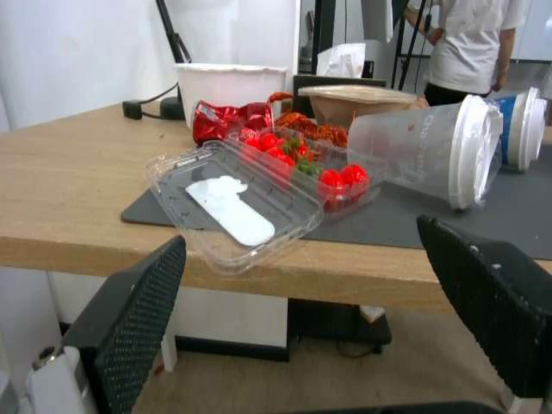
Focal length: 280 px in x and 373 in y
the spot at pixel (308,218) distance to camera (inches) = 8.5
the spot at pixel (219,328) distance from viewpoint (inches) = 40.7
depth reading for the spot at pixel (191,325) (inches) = 40.8
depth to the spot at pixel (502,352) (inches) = 2.9
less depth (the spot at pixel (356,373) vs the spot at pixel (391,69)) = spot at pixel (356,373)
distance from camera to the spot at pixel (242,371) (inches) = 39.8
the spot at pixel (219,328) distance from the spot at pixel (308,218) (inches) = 35.7
